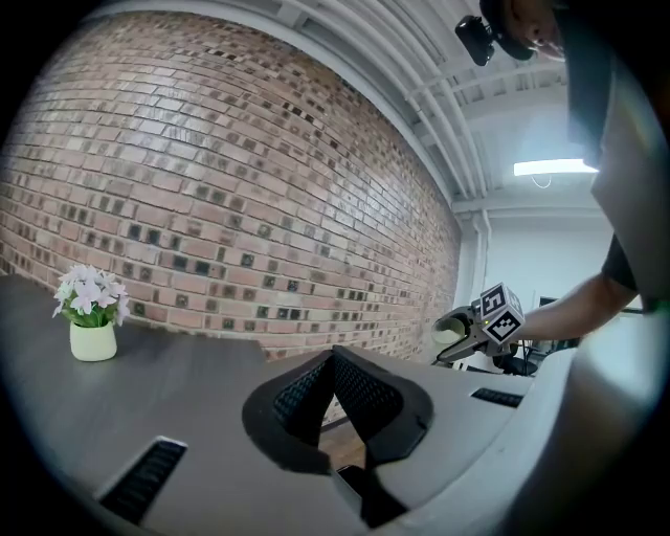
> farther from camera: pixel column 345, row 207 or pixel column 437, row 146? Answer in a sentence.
Pixel column 437, row 146 is further away.
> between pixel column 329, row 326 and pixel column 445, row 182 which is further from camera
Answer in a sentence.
Pixel column 445, row 182 is farther.
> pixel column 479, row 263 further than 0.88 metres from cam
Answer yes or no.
yes
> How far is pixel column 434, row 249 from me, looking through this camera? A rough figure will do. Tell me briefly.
Estimated at 1.5 metres.
